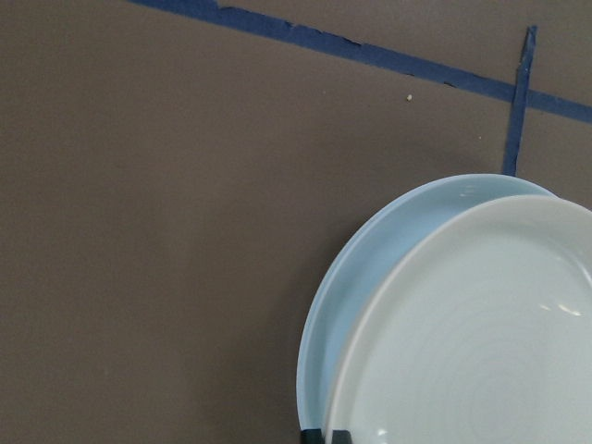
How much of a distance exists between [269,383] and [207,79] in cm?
14.1

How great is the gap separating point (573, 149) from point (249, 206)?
0.637 feet

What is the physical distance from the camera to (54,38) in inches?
6.80

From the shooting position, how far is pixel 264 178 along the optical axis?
0.199 meters

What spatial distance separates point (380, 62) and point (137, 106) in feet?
0.382

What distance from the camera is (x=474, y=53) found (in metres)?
0.229

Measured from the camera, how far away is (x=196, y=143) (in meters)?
0.190

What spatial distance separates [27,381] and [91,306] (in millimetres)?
38

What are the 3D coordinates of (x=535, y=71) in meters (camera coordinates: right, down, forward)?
(0.133, -0.088, 0.242)

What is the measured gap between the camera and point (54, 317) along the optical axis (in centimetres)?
17.9

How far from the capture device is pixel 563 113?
250 millimetres

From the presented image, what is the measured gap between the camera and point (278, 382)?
0.206 meters

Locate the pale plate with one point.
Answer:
(481, 342)

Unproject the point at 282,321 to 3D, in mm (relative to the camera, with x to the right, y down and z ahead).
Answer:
(-6, 43, 205)

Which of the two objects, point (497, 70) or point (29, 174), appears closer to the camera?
point (29, 174)

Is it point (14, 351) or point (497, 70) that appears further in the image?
point (497, 70)

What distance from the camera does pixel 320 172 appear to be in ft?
0.679
